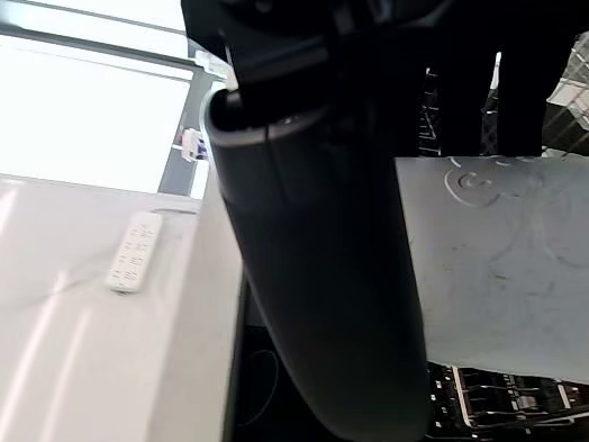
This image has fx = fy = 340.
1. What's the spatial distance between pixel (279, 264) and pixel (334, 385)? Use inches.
I get 1.1 in.
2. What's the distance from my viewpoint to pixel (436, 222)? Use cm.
The camera is 9.2 cm from pixel (436, 222).
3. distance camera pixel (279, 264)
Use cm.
The depth is 5.6 cm.
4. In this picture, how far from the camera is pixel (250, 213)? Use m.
I'd estimate 0.054 m.
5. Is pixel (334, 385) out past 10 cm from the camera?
No
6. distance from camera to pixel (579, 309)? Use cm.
7.5 cm from the camera.
